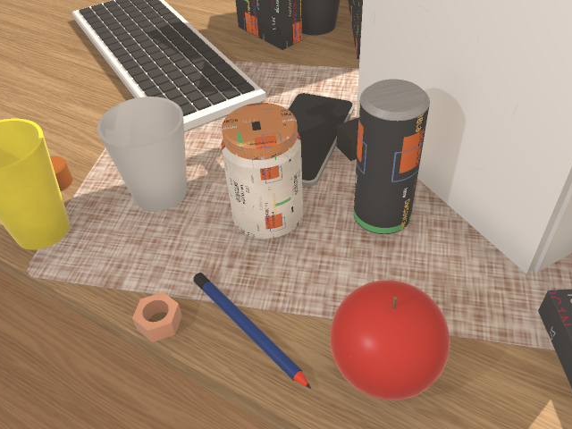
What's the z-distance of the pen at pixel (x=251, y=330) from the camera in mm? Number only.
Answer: 429
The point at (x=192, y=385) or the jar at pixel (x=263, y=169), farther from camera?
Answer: point at (x=192, y=385)
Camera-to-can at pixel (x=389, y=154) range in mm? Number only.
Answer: 434
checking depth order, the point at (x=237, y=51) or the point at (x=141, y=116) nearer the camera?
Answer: point at (x=141, y=116)
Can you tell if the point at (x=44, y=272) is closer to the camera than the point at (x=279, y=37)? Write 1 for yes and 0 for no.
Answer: 1
